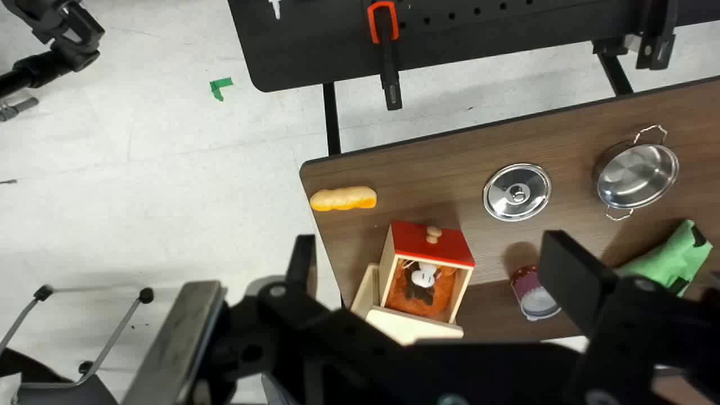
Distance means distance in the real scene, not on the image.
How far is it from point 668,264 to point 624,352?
0.663m

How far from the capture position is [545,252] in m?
0.158

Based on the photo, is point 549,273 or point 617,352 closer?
point 617,352

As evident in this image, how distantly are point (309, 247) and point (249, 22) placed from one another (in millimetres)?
397

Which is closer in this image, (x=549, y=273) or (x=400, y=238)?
(x=549, y=273)

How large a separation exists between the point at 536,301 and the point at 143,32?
4.151 feet

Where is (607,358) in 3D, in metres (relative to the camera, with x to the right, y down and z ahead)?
(0.048, 0.030, 0.079)

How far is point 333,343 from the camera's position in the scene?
8.6 cm

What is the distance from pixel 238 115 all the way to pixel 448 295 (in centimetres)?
99.0

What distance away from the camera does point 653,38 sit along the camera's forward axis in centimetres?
40.7

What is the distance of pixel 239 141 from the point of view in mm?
1406

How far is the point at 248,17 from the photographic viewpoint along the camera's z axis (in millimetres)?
455

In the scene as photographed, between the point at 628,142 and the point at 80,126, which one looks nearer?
the point at 628,142

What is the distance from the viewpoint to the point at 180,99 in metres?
1.330

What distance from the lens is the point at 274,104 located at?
133.0cm

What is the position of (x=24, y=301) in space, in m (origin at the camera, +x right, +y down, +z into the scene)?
(-1.521, 0.447, 1.874)

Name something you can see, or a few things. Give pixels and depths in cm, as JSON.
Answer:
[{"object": "black platform", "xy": [478, 42], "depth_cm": 45.3}, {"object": "shiny lid", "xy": [516, 193], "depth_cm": 61.2}, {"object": "pale wooden box", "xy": [413, 325], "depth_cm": 62.4}, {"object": "brown bench", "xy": [427, 175], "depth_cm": 61.6}, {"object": "tin can", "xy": [535, 296], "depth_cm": 62.9}, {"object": "bread roll", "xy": [342, 199], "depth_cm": 62.1}]

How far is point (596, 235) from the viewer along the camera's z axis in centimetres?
64.6
